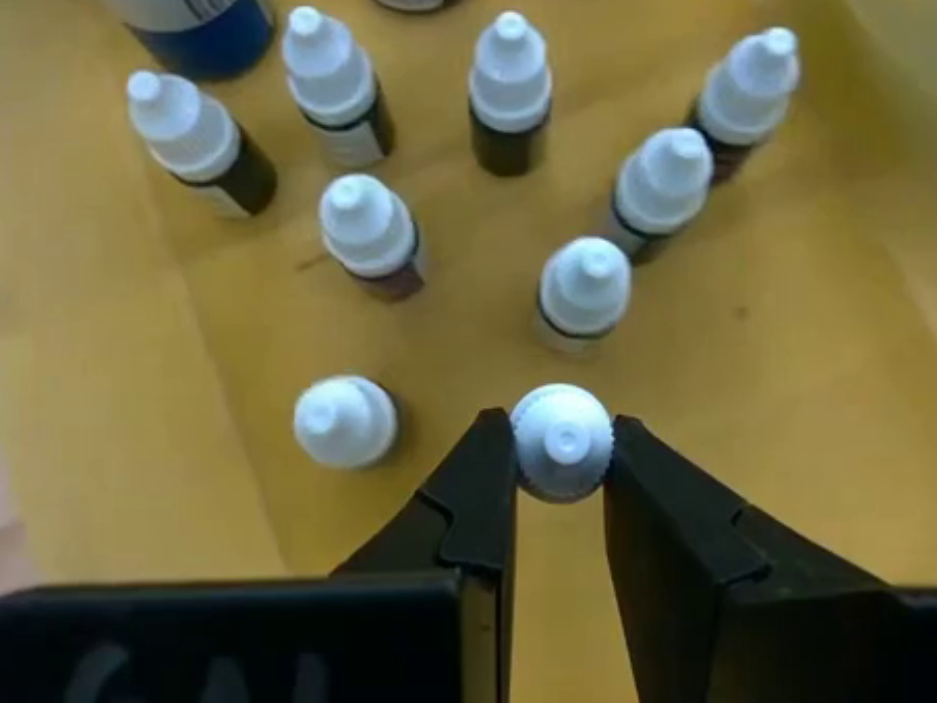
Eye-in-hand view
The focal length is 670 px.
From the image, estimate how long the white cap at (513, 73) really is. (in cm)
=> 2.5 cm
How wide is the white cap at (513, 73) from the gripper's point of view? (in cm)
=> 1.5 cm
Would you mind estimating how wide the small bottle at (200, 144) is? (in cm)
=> 1.7 cm
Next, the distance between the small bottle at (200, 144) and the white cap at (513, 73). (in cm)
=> 6.4 cm
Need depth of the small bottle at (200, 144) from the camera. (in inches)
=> 5.3 in
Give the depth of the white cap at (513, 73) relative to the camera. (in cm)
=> 13.1 cm
